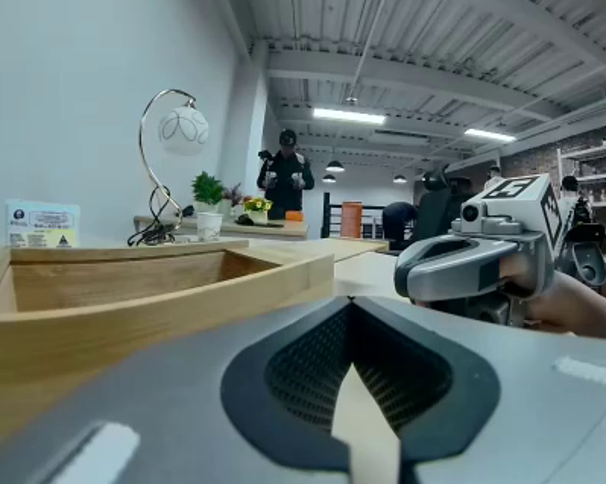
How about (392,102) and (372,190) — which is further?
(372,190)

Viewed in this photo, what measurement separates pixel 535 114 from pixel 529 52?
124.9cm

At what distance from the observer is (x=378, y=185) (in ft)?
16.251

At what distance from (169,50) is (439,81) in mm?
2899

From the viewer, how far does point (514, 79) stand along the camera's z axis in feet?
5.744

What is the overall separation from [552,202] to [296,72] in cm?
295.2

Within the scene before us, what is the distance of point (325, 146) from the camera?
4.475 meters

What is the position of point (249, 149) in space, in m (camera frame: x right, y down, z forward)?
(-0.581, -0.946, 2.275)

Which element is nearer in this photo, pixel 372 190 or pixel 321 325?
pixel 321 325

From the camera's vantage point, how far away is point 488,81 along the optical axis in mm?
1970

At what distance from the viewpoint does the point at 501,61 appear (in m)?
1.546

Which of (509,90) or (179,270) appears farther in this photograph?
(509,90)

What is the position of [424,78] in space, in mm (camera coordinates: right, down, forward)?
(1464, -1994, 2093)

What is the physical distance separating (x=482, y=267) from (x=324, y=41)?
9.756 ft

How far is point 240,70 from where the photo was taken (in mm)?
2131

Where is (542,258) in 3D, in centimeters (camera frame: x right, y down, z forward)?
(16.3, 2.2, 11.1)

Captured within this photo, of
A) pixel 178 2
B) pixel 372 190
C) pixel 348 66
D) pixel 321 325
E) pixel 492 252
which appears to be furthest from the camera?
pixel 372 190

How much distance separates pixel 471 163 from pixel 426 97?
2257 millimetres

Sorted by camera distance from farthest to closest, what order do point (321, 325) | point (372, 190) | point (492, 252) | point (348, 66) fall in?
1. point (372, 190)
2. point (348, 66)
3. point (492, 252)
4. point (321, 325)

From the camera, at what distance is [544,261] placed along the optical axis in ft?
0.364

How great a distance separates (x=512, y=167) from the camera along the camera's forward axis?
3198mm

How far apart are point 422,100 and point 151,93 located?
11.444 feet

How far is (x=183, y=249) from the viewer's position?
287 mm
